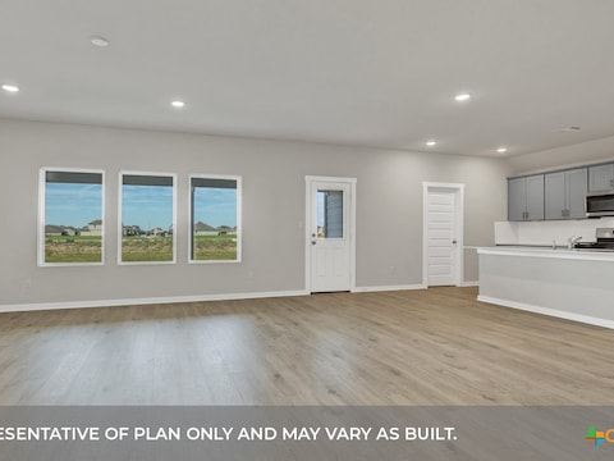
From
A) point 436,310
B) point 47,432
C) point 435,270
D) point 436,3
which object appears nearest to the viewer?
point 47,432

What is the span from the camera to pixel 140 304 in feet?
18.9

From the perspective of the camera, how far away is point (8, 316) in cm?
479

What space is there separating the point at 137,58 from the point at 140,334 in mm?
2916

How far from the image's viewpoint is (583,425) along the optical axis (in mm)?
2368

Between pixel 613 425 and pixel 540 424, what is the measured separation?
1.38ft

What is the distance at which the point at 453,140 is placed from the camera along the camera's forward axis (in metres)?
7.10

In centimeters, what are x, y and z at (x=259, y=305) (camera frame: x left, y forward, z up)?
(79, 591, -120)

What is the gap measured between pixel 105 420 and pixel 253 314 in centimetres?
314

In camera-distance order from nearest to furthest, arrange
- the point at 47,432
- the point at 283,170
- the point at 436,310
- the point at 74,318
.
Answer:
the point at 47,432 < the point at 74,318 < the point at 436,310 < the point at 283,170

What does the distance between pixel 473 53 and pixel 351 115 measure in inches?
81.7

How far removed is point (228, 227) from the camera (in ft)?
21.1

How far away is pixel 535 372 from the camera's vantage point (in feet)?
10.7

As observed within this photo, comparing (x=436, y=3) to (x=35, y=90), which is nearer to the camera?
(x=436, y=3)

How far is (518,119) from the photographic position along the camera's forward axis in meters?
5.91

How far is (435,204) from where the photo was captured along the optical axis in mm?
8300

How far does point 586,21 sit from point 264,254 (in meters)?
5.04

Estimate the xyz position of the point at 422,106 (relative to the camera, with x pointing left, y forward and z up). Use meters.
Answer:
(-1.54, 5.20, 1.67)

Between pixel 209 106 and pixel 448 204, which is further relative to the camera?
pixel 448 204

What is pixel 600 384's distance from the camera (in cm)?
303

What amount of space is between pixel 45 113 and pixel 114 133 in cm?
99

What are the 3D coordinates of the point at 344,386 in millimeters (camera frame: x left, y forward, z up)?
(-273, 2838, -1170)

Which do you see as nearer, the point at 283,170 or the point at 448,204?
the point at 283,170
